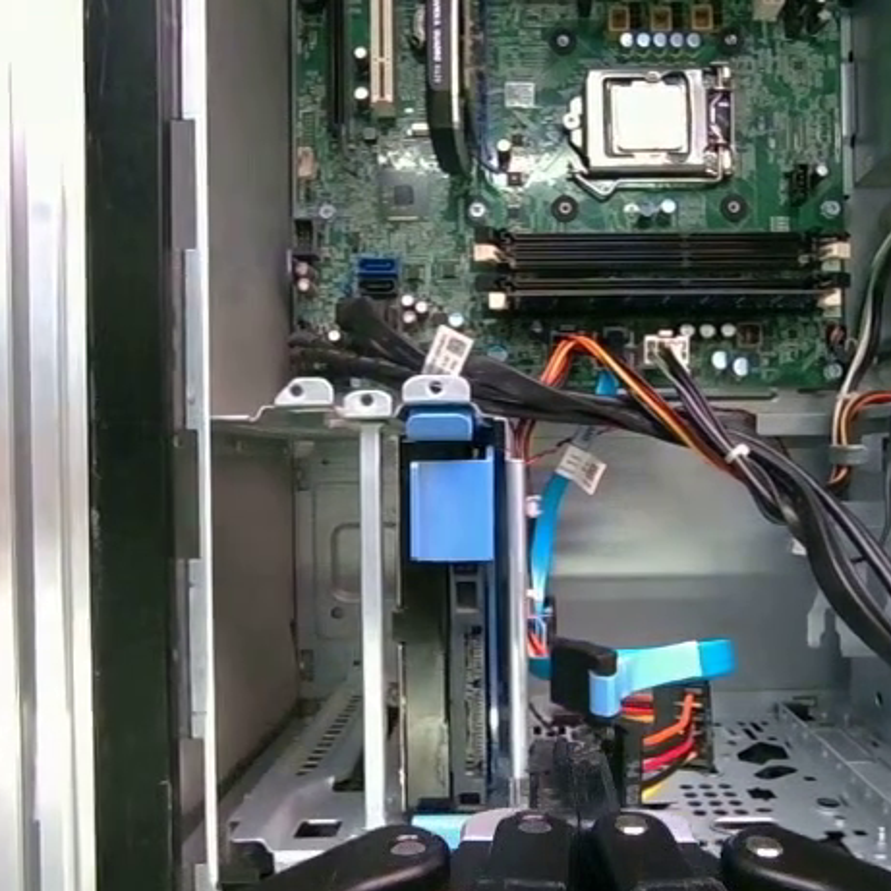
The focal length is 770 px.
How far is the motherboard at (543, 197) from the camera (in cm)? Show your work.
Actual size ≈ 24.4 cm
Endpoints: (294, 197), (843, 197)
Apparent size = 843 - 294 = 549 px
Depth = focal length · actual size / apparent size = 770 · 24.4 / 549 = 34.2 cm
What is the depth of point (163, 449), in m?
0.181
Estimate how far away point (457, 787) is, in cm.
20.3
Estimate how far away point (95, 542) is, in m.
0.180
